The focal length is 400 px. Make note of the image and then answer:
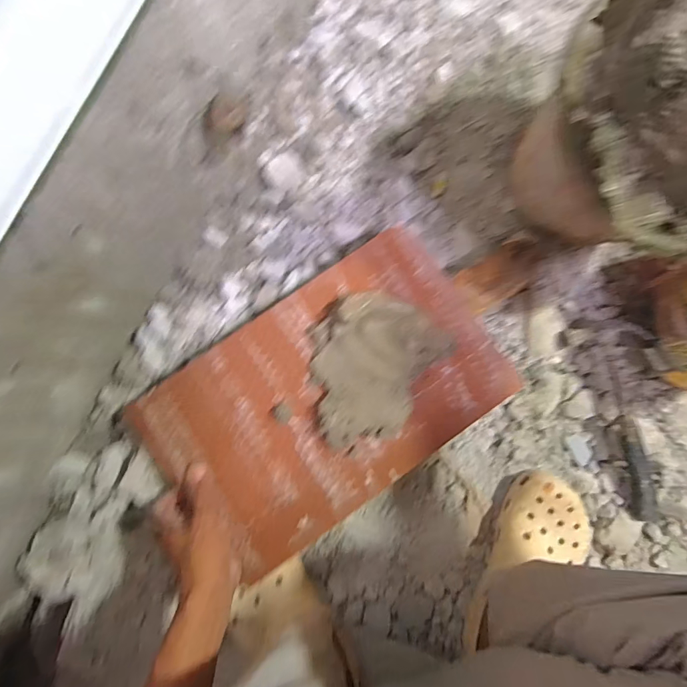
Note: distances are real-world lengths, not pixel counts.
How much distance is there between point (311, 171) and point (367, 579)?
0.55 m

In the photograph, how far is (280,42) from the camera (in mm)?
523

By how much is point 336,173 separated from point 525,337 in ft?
1.15

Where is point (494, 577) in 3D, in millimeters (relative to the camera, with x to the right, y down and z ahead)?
(182, 283, 481)

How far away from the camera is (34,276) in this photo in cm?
32.4

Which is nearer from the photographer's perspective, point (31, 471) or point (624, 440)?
point (31, 471)

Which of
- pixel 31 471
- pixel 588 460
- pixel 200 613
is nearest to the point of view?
pixel 200 613

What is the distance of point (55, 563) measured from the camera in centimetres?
50.7

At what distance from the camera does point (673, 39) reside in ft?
0.73

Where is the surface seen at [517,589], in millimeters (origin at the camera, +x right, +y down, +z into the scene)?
(200, 283, 458)

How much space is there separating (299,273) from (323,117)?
9.30 inches

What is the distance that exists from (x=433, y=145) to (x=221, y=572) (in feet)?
1.92

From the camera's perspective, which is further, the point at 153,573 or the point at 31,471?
the point at 153,573

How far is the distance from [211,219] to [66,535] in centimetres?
45.2

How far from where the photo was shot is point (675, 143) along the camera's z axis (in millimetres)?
271

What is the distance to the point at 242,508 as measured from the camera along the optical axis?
45.4 centimetres

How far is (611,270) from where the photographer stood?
22.40 inches

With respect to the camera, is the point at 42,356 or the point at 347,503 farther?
the point at 347,503

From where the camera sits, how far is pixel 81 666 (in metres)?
0.51

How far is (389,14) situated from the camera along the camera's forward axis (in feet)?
1.91

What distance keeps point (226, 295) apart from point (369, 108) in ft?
1.10

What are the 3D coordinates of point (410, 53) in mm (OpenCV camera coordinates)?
(98, -424, 576)

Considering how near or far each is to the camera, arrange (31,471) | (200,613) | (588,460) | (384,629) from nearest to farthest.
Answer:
(200,613) → (31,471) → (384,629) → (588,460)
